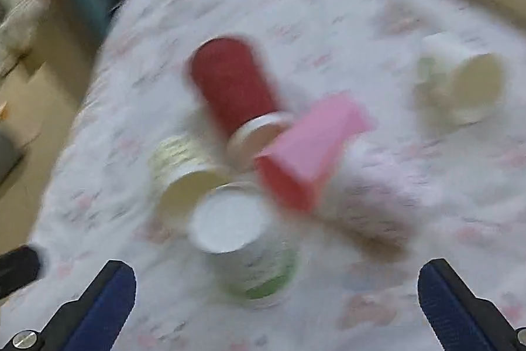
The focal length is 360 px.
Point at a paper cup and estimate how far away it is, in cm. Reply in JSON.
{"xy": [185, 173], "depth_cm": 27.4}
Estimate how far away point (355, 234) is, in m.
0.276
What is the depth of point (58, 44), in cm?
80.9
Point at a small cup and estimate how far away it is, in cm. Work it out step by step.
Position in the image: (243, 242)
Opposite edges: (212, 269), (278, 221)
Size in the image = √((278 - 212)² + (269 - 221)²) = 82 px
Physical size ≈ 5.3 cm
Distance from the camera = focal length · physical size / size in the image = 360 · 5.3 / 82 = 23.3 cm
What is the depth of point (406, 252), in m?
0.255
